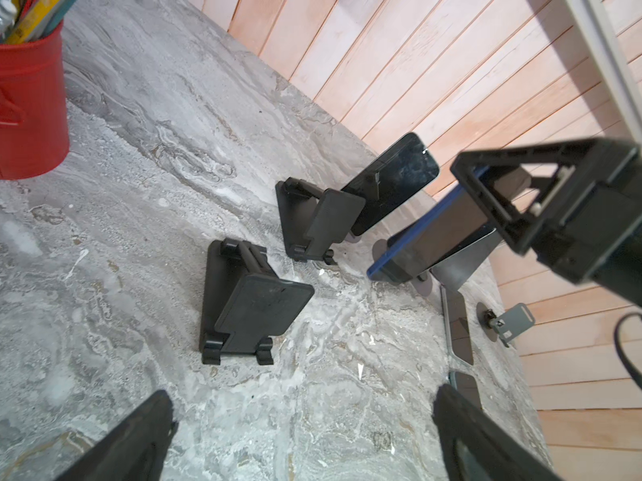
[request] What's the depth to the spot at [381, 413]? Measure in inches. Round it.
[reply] 14
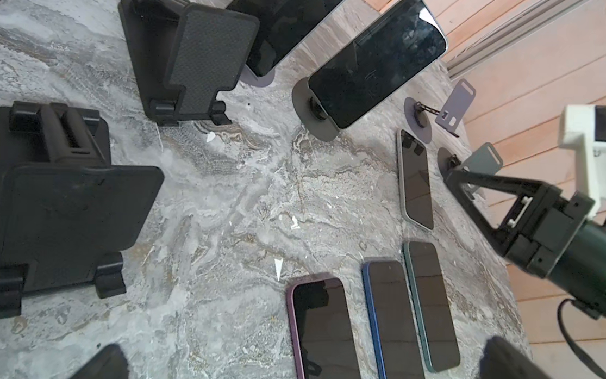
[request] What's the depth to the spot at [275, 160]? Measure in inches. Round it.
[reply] 15
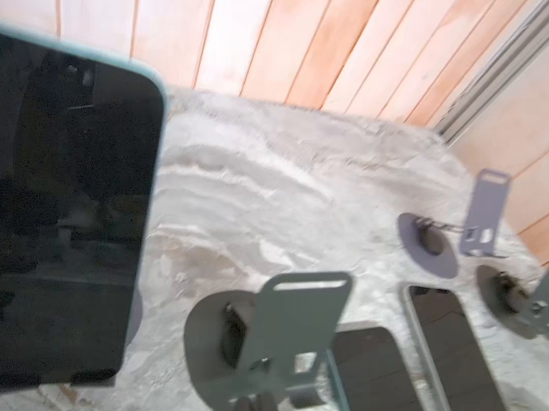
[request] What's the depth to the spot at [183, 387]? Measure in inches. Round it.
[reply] 8
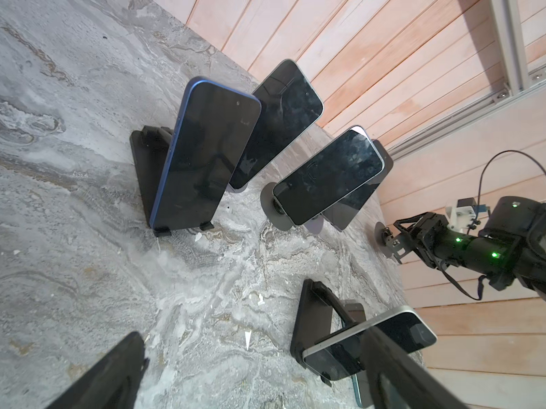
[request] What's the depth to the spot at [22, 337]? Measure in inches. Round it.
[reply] 6
